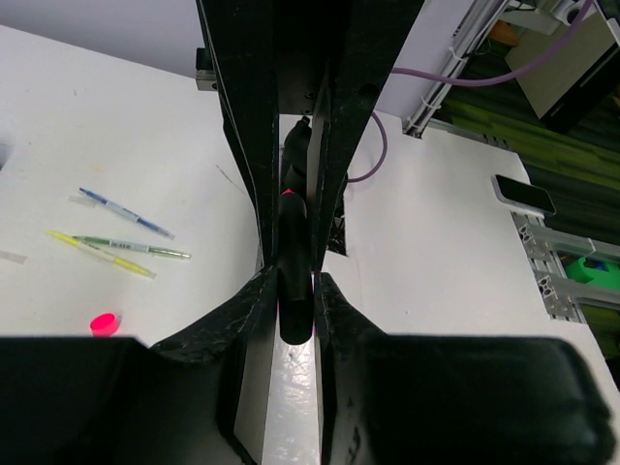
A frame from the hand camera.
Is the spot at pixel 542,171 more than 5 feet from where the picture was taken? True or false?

true

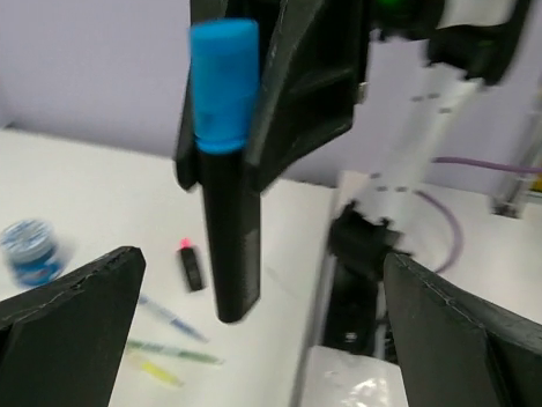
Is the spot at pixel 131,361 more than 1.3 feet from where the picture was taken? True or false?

true

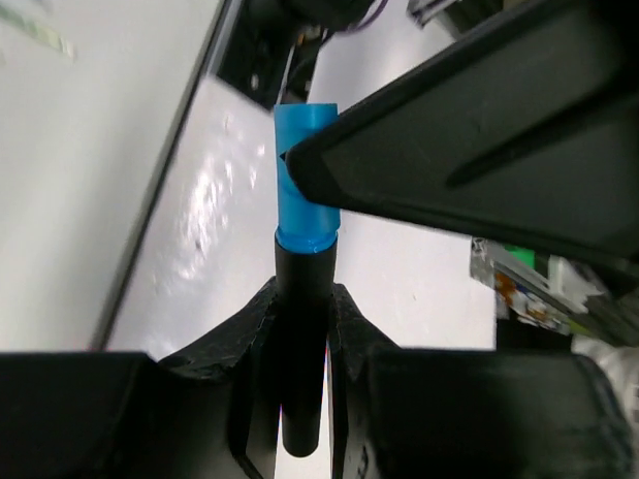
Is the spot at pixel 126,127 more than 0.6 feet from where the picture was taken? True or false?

true

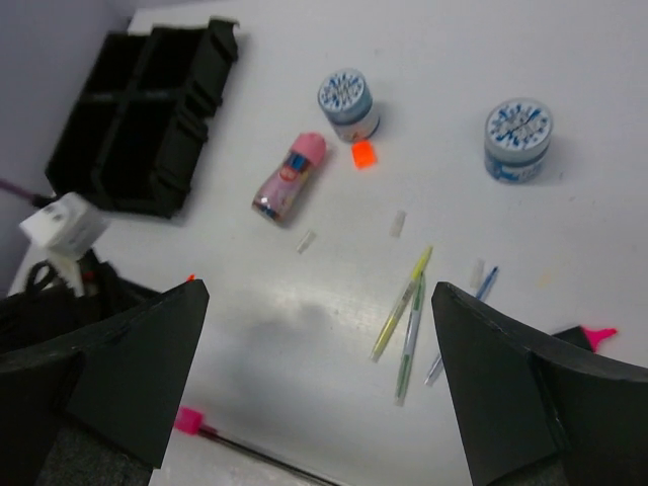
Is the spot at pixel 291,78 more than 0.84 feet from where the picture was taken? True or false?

true

